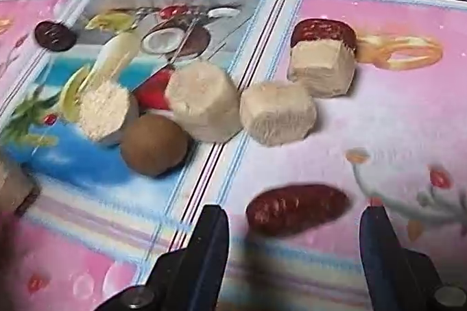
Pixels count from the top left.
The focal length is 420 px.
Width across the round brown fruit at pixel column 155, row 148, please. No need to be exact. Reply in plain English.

Around 1 inch, I'd say.

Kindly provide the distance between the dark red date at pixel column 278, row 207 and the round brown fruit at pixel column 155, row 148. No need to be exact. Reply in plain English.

They're about 2 inches apart.

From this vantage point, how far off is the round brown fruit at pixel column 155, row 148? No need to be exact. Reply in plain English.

Approximately 6 inches.

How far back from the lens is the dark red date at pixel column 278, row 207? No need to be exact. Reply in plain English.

The camera is 5 inches from the dark red date at pixel column 278, row 207.

